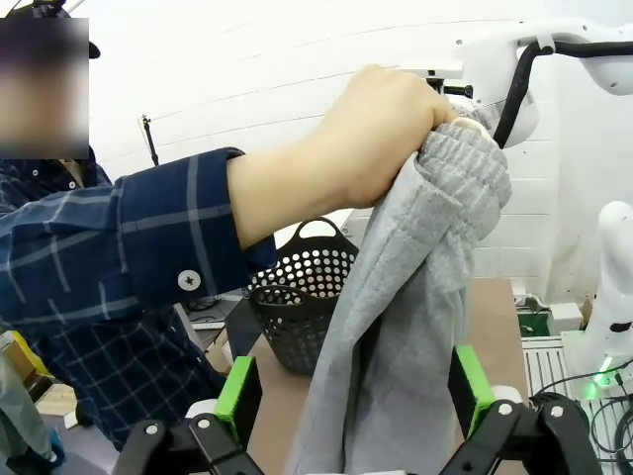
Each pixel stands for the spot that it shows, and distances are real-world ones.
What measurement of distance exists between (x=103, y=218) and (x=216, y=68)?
6.083 ft

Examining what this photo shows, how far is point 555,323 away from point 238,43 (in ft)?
6.84

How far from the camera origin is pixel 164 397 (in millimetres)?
561

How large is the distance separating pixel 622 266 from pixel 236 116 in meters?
1.83

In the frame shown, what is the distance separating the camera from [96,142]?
7.417 feet

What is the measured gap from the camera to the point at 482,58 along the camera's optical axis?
15.29 inches

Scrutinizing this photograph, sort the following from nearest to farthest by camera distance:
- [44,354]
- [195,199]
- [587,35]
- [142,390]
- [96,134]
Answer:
[195,199] < [587,35] < [44,354] < [142,390] < [96,134]

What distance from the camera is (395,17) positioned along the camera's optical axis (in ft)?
4.53

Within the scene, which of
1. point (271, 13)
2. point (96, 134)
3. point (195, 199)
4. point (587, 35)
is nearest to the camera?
point (195, 199)

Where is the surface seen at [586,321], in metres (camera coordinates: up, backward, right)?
(-0.374, -1.318, 1.285)

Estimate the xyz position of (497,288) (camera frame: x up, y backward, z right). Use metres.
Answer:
(-0.115, -0.804, 0.452)

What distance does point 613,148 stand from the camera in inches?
47.99

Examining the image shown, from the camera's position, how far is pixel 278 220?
0.20 m

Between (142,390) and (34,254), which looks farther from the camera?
(142,390)

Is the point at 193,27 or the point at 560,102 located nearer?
the point at 560,102

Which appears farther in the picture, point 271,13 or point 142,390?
point 271,13

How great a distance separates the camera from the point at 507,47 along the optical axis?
0.37m

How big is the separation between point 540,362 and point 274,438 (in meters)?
0.65

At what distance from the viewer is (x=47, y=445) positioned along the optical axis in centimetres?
132.8

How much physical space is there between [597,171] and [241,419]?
6.081ft

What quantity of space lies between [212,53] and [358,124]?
74.65 inches

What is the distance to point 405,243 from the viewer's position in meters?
0.16

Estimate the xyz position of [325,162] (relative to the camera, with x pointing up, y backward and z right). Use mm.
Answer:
(44, -193, 6)
